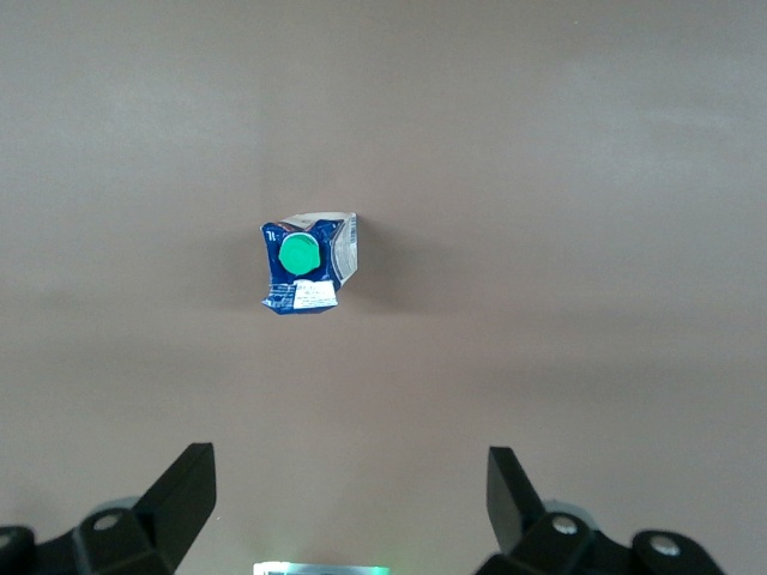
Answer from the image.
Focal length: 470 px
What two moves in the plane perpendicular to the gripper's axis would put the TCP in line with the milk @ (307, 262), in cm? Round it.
left: 5 cm, up: 6 cm
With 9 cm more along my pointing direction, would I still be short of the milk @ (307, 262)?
yes
